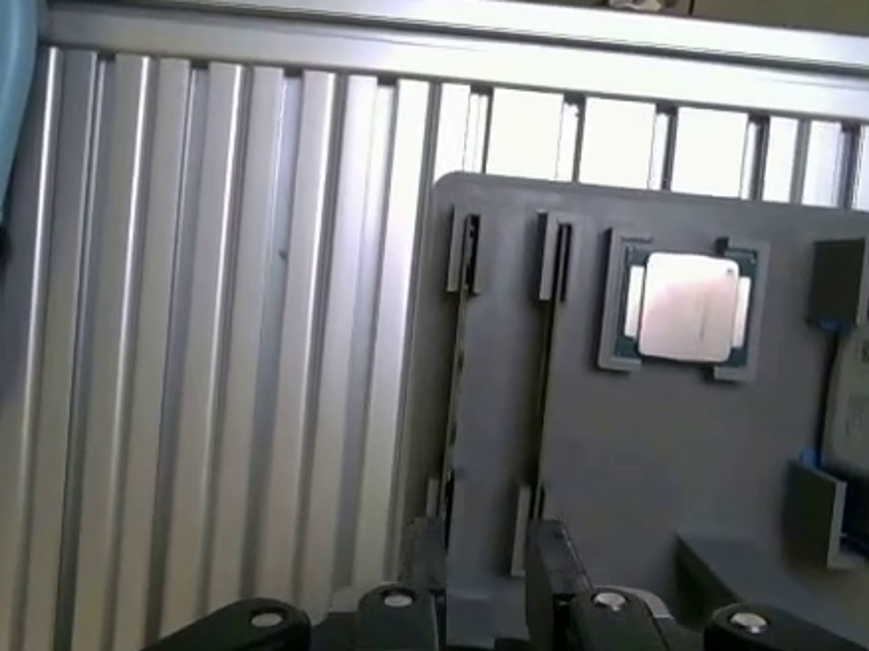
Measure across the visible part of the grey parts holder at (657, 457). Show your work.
Actual size ≈ 17.3 cm
Opposite edges: (408, 403), (815, 441)
Apparent size = √((815 − 408)² + (441 − 403)²) = 409 px
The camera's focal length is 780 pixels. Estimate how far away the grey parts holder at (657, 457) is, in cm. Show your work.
Distance = focal length × actual size ÷ apparent size = 780 × 17.3 ÷ 409 = 33.0 cm
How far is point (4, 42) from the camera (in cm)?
28.6
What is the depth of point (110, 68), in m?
0.337
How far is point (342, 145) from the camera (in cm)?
33.5
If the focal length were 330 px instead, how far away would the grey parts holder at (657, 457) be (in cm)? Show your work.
Distance = focal length × actual size ÷ apparent size = 330 × 17.3 ÷ 409 = 14.0 cm
